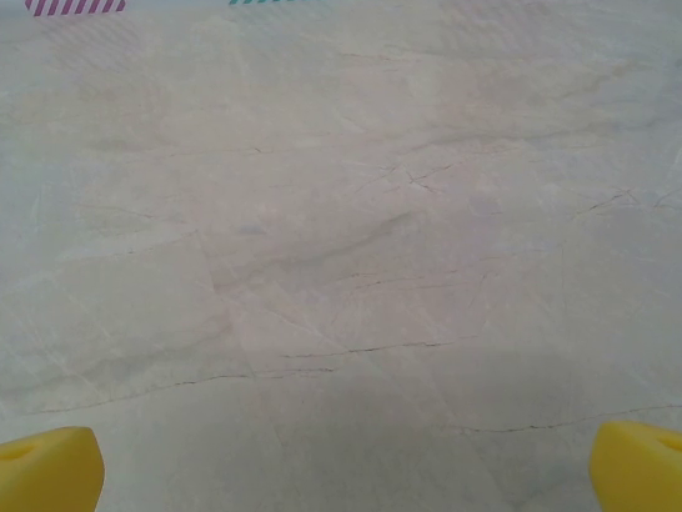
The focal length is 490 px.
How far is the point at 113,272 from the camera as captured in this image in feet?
0.72

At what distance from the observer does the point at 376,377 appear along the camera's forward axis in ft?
0.58

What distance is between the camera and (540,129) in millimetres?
262

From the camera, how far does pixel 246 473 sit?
158 mm

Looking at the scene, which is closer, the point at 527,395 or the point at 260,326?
the point at 527,395

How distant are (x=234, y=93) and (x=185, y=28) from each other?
0.365 feet

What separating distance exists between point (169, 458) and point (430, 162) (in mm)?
179

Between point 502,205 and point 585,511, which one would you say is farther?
point 502,205

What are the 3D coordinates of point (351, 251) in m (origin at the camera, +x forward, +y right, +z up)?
(0.217, 0.005, 0.002)

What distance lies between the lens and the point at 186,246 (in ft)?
0.74

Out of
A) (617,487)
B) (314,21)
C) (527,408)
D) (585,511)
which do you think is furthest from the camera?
(314,21)

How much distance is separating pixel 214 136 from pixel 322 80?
8.0cm

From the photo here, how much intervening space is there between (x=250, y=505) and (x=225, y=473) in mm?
13

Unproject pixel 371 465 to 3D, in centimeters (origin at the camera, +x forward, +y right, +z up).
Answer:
(15.7, 1.0, -6.7)

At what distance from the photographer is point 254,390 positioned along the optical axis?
177 mm

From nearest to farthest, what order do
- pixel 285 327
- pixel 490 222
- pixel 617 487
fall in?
pixel 617 487, pixel 285 327, pixel 490 222

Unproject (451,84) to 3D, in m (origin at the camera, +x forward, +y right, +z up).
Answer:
(0.297, 0.066, 0.103)

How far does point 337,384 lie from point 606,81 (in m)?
0.24

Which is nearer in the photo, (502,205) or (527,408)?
(527,408)

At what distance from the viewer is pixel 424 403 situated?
0.17 metres

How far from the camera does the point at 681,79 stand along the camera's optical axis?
0.28 metres

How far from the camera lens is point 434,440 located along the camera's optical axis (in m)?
0.16

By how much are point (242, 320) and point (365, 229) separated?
0.07 m
